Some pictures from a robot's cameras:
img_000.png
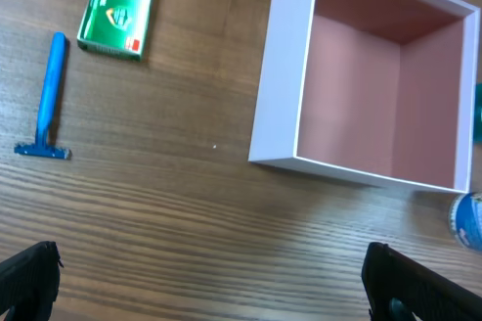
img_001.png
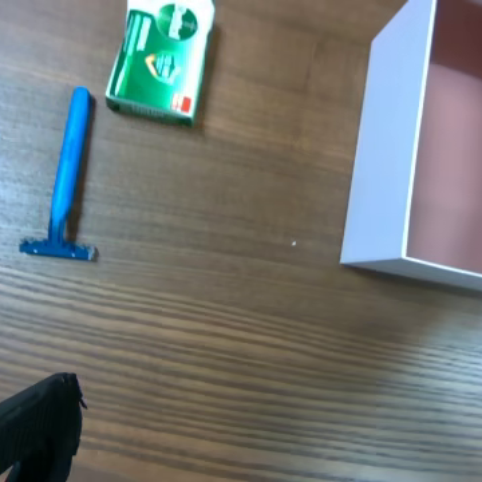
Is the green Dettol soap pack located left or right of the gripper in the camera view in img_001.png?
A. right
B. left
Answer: B
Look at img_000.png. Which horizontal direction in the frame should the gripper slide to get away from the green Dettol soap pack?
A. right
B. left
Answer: A
